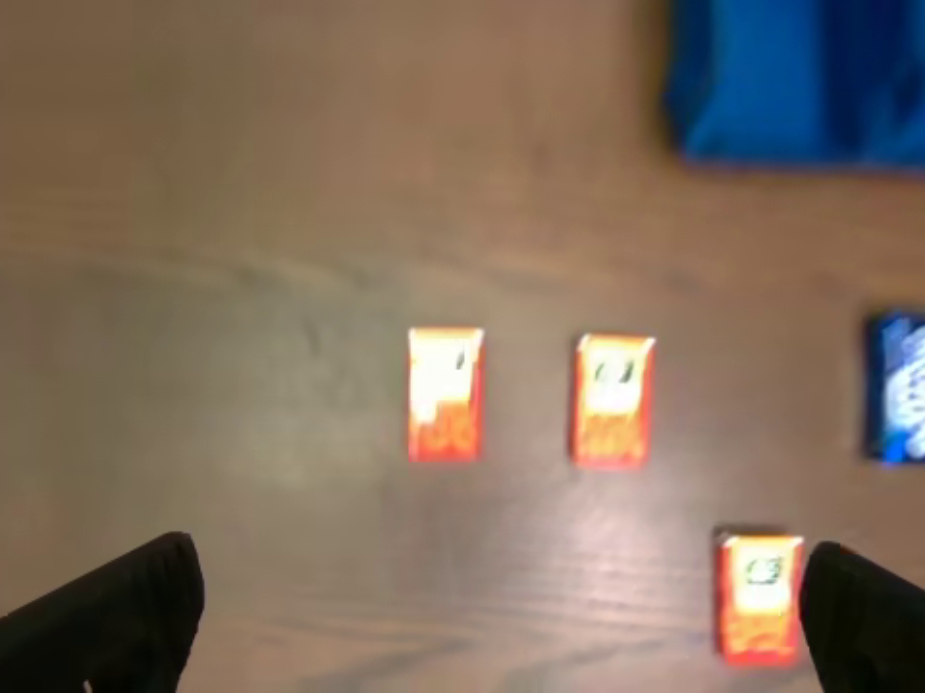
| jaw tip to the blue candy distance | 11.7 inches |
